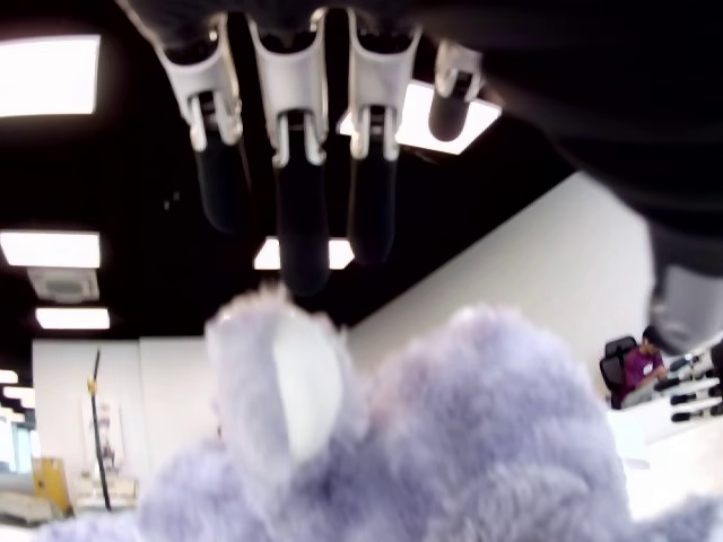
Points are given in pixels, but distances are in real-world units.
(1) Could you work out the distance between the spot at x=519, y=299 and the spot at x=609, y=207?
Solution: 4.6 feet
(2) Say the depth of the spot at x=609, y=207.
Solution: 12.8 feet
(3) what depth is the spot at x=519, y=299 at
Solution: 15.6 feet
